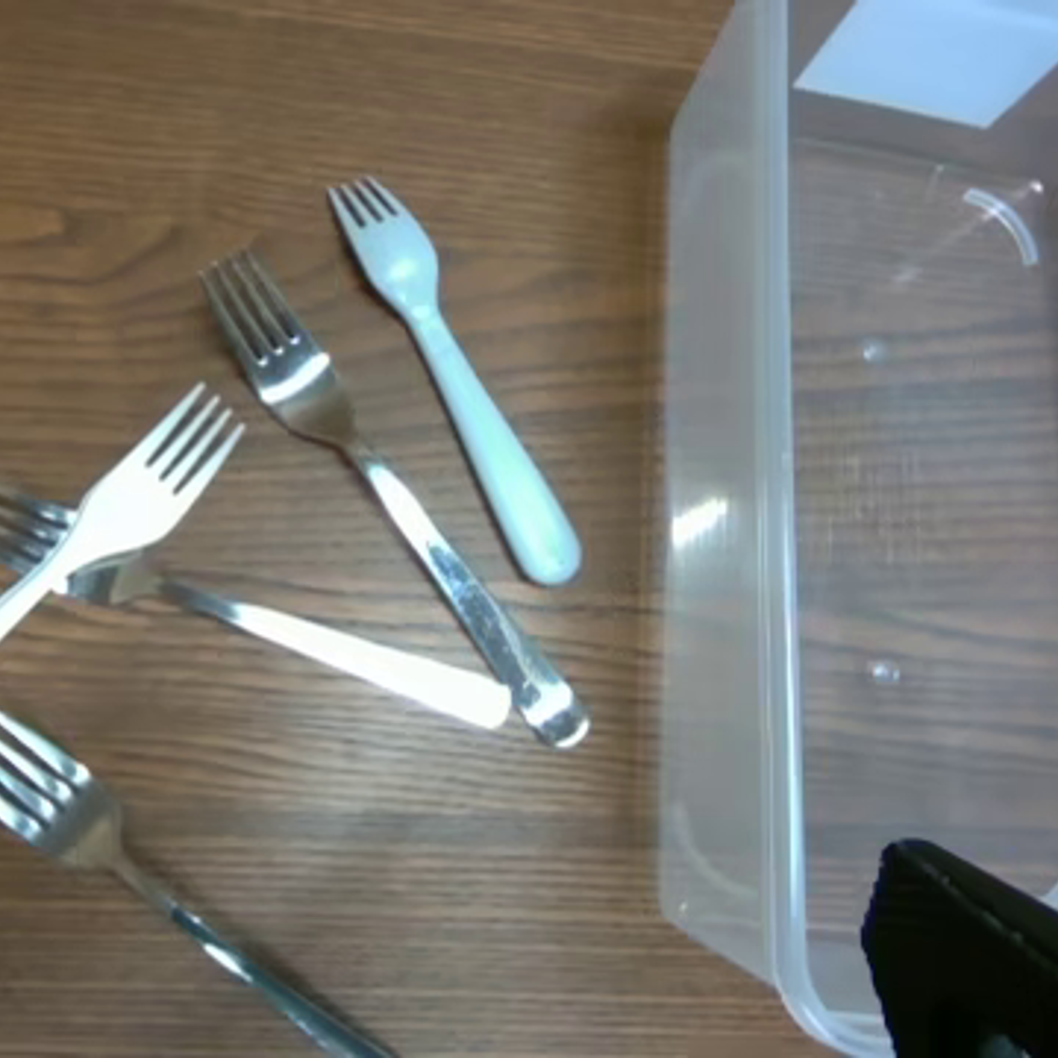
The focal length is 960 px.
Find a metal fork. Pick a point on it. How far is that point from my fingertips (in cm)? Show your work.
Where the fingertips would meet: at (399, 869), depth ≈ 9.5 cm
Metal fork: at (277, 351), depth ≈ 31.6 cm
Forward = object depth - fingertip depth = 31.6 - 9.5 = 22.1 cm
Right of the fingertips ≈ -4.2 cm
Down from the fingertips ≈ -9.3 cm
Total distance = √(forward² + right² + down²) = √(22.1² + (-4.2)² + (-9.3)²) = 24.3 cm
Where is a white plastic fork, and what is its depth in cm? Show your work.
Position in the image: (389, 239)
Edge pixels: (358, 184), (567, 579)
Size in pixels = √((567 - 358)² + (579 - 184)²) = 447 px
Physical size ≈ 15.7 cm
Distance = focal length × physical size / size in pixels = 960 × 15.7 / 447 = 33.7 cm
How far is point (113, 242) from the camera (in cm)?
32.4
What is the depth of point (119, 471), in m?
0.304
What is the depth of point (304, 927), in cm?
28.3
